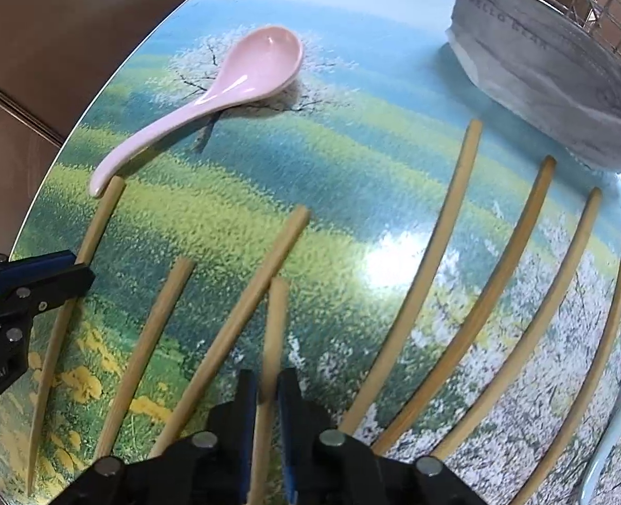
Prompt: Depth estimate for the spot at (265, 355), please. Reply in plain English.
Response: From where the picture was taken, the spot at (265, 355) is about 131 millimeters away.

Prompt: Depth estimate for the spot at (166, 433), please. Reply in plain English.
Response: From where the picture was taken, the spot at (166, 433) is about 122 millimeters away.

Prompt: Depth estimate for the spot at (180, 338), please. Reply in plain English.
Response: From where the picture was taken, the spot at (180, 338) is about 134 millimeters away.

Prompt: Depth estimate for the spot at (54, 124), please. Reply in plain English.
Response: From where the picture was taken, the spot at (54, 124) is about 233 millimeters away.

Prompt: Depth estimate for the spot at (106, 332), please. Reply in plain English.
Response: From where the picture was taken, the spot at (106, 332) is about 135 millimeters away.

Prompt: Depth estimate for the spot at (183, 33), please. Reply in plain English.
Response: From where the picture was taken, the spot at (183, 33) is about 185 millimeters away.

